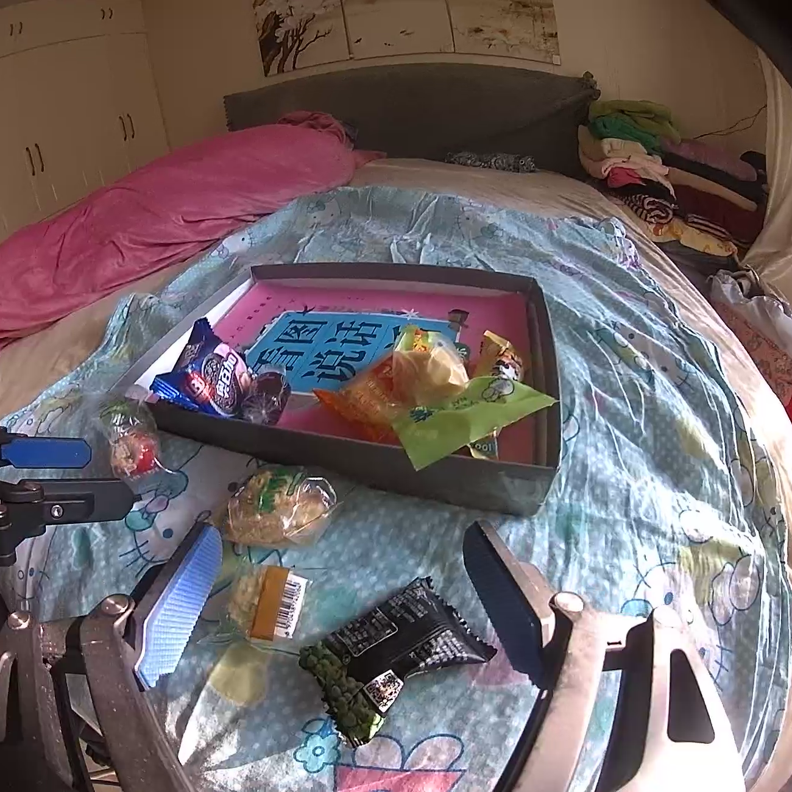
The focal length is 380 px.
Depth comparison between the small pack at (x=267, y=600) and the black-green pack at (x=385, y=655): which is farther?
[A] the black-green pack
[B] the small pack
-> B
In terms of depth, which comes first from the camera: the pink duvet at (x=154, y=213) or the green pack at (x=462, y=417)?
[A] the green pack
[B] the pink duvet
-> A
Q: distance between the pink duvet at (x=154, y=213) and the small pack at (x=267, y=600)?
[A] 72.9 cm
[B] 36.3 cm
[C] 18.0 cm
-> A
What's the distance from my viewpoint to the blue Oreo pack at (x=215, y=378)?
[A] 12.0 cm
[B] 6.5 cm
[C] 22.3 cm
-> C
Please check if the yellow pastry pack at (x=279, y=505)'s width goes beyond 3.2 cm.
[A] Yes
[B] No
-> A
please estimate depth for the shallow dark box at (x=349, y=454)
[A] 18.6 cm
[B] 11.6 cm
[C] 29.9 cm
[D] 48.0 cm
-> A
